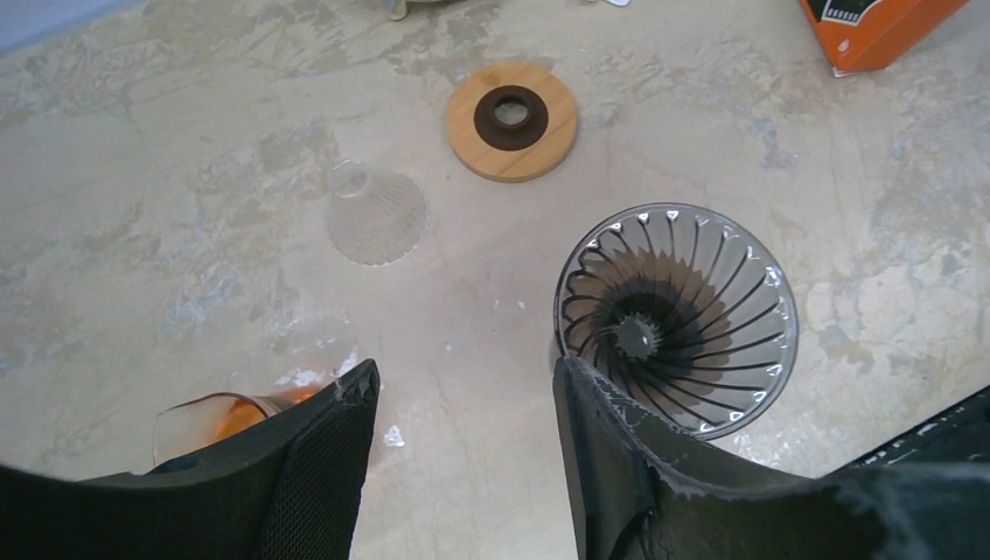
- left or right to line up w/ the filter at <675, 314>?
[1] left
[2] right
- 2
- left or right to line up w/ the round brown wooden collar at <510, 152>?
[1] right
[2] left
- 1
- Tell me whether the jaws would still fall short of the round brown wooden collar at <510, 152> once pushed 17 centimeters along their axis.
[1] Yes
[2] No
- 1
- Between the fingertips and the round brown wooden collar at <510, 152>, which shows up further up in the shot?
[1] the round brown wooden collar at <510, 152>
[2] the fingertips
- 1
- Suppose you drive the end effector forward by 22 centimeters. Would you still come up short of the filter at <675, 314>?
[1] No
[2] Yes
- 1
